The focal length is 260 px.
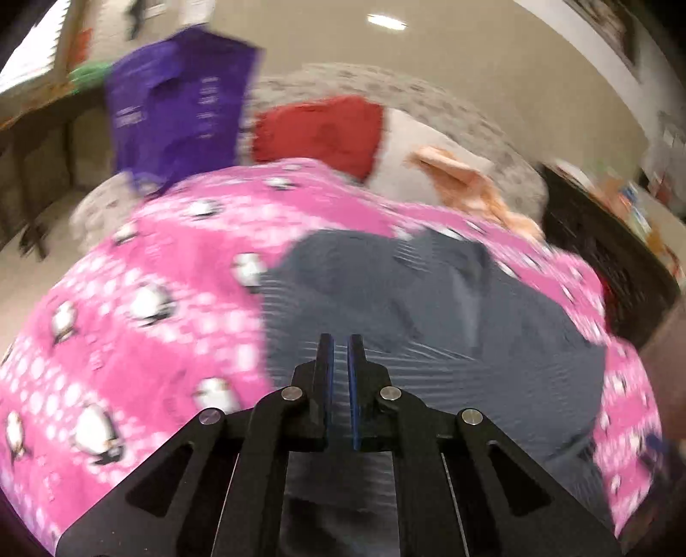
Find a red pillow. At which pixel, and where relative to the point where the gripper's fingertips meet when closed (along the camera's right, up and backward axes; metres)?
[321, 133], offset (-0.054, 0.457, -0.544)

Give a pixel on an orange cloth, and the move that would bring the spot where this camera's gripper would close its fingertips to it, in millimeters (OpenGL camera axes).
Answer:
[462, 180], offset (338, 311, -507)

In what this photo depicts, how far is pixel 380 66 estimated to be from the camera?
743 mm

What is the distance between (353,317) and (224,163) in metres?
0.47

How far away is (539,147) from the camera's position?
964 mm

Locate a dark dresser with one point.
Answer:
[609, 248]

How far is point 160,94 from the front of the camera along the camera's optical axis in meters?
0.30

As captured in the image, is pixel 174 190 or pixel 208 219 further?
pixel 174 190

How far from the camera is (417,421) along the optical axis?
6.3cm

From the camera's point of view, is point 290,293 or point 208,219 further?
point 208,219

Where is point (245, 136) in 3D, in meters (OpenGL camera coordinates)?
(-0.310, 0.472, -0.734)

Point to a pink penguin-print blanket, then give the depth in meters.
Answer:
(149, 300), 0.202 meters

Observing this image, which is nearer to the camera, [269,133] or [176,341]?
[176,341]

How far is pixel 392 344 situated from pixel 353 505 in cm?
15.3

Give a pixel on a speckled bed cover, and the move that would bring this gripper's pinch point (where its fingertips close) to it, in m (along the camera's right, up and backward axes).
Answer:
[386, 82], offset (0.158, 0.719, -0.585)

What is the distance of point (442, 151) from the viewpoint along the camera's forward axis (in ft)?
2.12

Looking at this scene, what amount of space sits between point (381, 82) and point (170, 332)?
0.94 m

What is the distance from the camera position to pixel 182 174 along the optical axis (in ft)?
1.38

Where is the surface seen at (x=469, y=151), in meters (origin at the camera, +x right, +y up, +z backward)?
(0.460, 0.458, -0.779)

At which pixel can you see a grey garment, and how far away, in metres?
(407,300), 0.267 metres

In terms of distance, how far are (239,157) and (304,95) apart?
0.41 meters

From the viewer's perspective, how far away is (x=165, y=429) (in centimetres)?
14.0

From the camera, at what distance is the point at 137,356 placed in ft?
0.55
